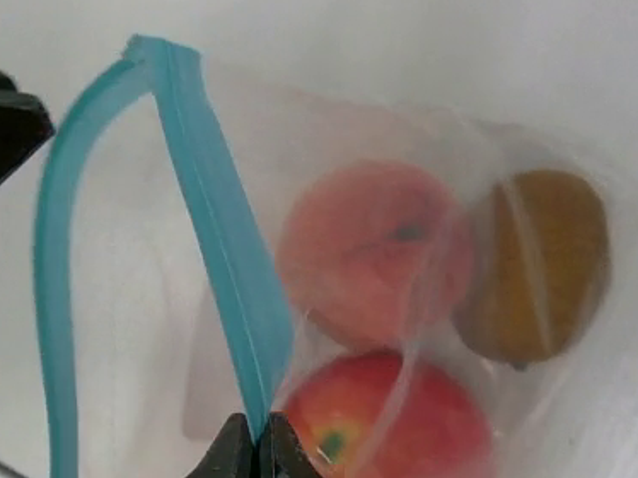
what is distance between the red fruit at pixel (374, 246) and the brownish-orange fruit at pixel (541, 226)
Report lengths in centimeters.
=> 6.5 centimeters
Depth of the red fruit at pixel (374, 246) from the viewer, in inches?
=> 10.6 inches
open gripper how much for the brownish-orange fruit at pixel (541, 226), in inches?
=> 2.0 inches
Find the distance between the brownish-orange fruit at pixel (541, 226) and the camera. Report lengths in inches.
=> 10.1 inches
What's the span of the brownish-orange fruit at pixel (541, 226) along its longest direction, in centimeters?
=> 7.7 centimeters
